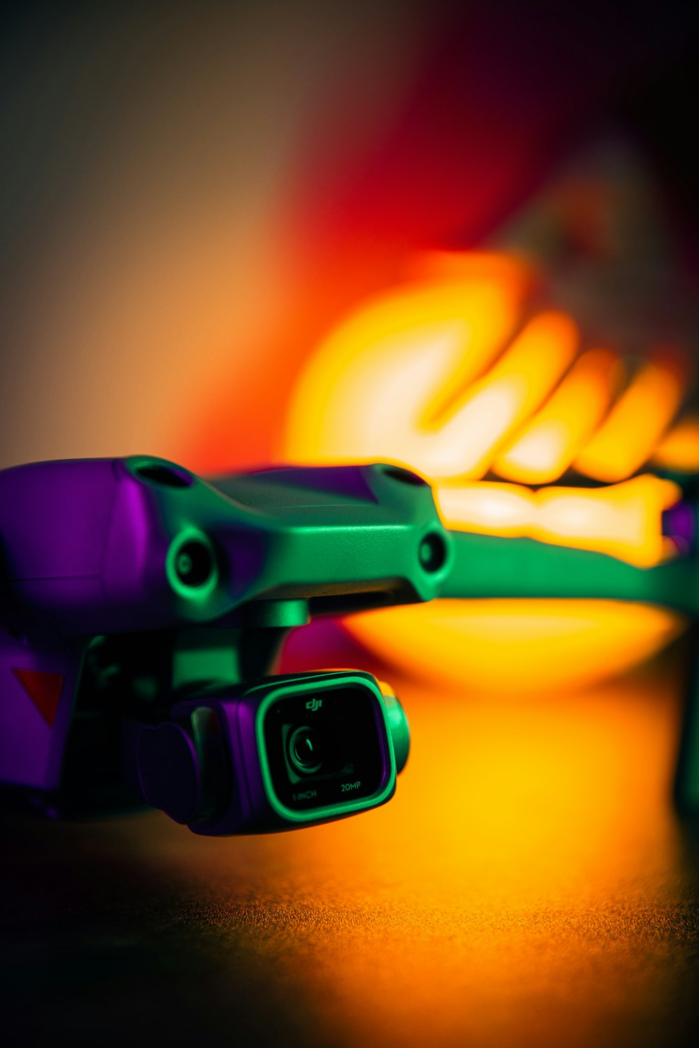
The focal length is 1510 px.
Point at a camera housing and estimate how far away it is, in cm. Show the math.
Pixel: (274, 754)
Edge pixels: (131, 775), (407, 731)
Size in the image = √((407 - 131)² + (775 - 731)²) = 279 px
Physical size ≈ 5.2 cm
Depth = focal length × physical size / size in the image = 1510 × 5.2 / 279 = 28.1 cm
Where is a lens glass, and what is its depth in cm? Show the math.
Pixel: (325, 745)
Edge pixels: (286, 806), (367, 687)
Size in the image = √((367 - 286)² + (806 - 687)²) = 144 px
Physical size ≈ 2.7 cm
Depth = focal length × physical size / size in the image = 1510 × 2.7 / 144 = 28.3 cm
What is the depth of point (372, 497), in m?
0.309
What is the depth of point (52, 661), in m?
0.304
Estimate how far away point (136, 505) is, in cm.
27.1
